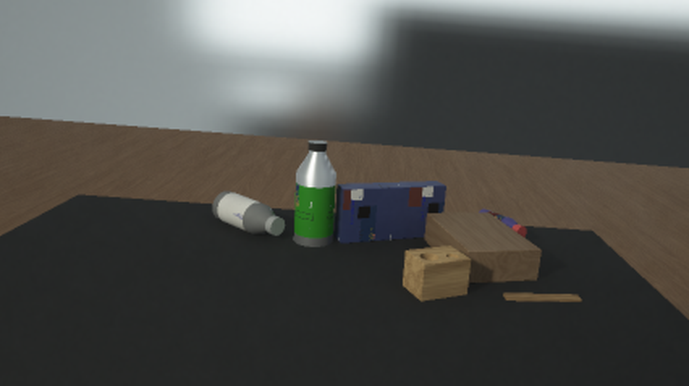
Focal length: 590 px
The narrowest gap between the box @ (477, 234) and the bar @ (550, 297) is 4.5 centimetres.
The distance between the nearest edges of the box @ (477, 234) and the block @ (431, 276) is 1.9 centimetres.
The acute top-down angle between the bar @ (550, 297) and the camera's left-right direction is 3°.
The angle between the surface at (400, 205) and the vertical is 0°.
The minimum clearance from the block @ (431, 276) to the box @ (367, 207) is 17.5 centimetres.
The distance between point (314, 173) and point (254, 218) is 12.9 centimetres.
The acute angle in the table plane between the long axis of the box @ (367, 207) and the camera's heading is 69°.
